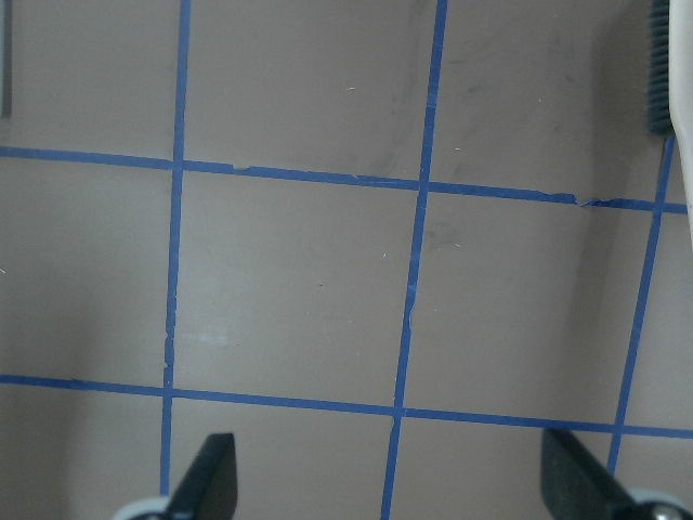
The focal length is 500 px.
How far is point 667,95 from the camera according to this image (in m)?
0.472

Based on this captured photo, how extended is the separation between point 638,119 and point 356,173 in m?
0.280

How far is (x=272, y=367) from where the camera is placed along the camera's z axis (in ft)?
1.738

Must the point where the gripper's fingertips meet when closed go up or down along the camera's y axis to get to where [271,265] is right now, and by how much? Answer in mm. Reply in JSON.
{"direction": "up", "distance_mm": 53}

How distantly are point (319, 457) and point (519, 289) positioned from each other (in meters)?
0.278

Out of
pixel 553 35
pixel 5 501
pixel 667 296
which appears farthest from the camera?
pixel 5 501

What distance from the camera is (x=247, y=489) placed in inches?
21.69

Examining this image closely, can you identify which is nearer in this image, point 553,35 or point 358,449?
point 553,35

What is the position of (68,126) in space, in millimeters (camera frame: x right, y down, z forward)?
(-274, -133, 492)

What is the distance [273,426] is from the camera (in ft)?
1.771

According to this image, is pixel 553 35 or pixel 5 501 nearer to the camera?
pixel 553 35

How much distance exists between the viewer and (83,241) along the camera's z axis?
1.672 feet

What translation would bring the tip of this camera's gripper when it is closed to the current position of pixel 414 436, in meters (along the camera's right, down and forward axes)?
(0.059, 0.130, 0.381)

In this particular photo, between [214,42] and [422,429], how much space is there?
1.462 ft

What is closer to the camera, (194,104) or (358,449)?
(194,104)

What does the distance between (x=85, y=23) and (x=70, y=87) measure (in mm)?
62

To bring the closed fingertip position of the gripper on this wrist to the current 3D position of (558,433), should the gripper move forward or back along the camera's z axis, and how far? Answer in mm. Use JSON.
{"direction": "back", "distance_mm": 22}

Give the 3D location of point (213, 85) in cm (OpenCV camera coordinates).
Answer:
(-13.0, -17.1, 48.6)

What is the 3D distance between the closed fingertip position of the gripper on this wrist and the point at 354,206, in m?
0.362

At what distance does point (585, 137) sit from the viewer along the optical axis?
49.3cm

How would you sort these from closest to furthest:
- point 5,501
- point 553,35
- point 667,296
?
point 553,35, point 667,296, point 5,501

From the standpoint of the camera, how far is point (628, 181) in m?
0.500

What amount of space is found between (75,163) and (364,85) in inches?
11.65

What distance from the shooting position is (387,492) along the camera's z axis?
1.809ft

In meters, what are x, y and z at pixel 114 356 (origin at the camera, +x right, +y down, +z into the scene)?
(-0.246, 0.100, 0.528)

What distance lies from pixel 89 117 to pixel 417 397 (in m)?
0.436

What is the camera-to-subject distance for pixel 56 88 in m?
0.487
